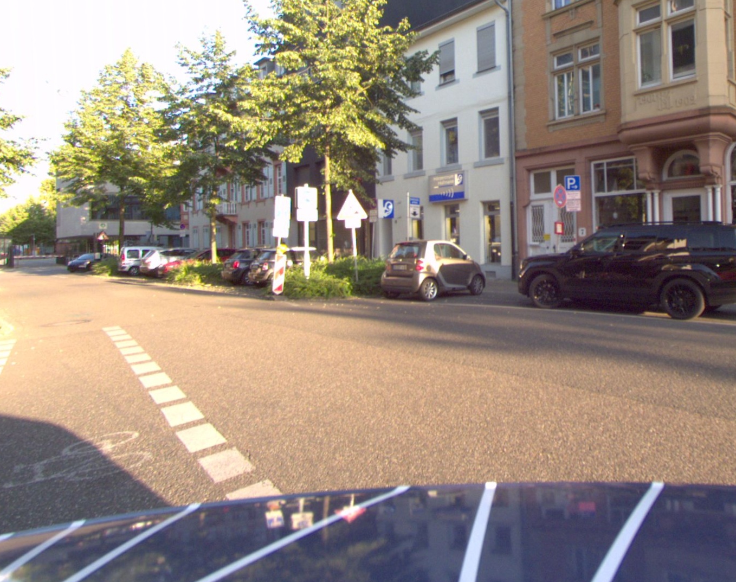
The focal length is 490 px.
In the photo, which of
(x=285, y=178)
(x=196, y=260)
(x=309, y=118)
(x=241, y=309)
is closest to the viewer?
(x=241, y=309)

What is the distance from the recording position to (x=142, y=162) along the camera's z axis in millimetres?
35443

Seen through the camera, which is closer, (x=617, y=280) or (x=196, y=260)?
(x=617, y=280)

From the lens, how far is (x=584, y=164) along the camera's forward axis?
550 inches

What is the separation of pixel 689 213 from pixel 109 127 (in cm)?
3549

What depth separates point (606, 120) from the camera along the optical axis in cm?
1316

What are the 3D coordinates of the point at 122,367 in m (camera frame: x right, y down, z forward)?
(-3.13, 0.97, 7.90)

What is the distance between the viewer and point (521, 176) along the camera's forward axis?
16.2 metres

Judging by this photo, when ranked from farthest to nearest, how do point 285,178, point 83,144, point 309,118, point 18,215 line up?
1. point 18,215
2. point 83,144
3. point 285,178
4. point 309,118

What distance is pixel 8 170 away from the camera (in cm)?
1959

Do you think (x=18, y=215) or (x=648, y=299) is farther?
(x=18, y=215)

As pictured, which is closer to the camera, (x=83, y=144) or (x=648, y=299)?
(x=648, y=299)

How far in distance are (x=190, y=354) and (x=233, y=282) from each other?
13.5 meters

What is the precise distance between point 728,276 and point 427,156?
579 inches

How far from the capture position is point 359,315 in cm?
1114

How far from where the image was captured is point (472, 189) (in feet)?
59.8

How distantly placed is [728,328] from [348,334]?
6605 millimetres

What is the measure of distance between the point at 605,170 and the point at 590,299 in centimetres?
693

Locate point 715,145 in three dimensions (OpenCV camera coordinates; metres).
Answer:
(8.32, -3.44, 9.99)

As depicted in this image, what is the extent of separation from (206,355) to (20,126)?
1637cm

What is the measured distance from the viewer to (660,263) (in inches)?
305

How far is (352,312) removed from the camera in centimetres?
1181

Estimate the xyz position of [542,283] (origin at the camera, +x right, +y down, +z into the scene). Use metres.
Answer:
(3.63, -0.12, 9.71)
